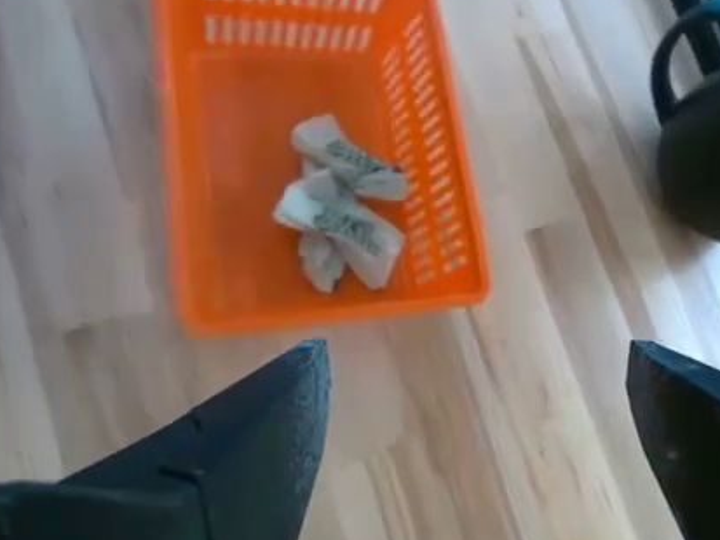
- Lateral shift needed to align the end effector with the orange basket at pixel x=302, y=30?
- 2.7 inches to the left, approximately.
- How far must the end effector move forward until its tips are level with the orange basket?
- 7.4 inches from the fingertips.
- The orange basket: how far above or below the gripper axis, as the wrist camera sees it?
- Looks like 2.6 inches up.
